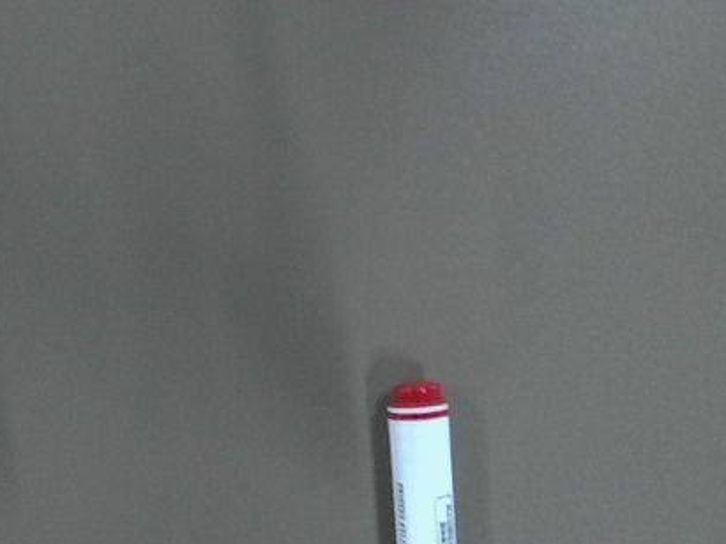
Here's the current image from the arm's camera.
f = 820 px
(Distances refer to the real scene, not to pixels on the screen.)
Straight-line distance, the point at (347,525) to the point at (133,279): 8.3 centimetres.
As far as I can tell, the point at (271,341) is 20.5 centimetres from the camera.
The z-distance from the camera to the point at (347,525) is 20.7 centimetres.
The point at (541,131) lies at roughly 21.5 centimetres from the camera.
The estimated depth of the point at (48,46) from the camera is 20.1 centimetres.
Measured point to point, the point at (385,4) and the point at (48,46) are 8.4 centimetres apart.
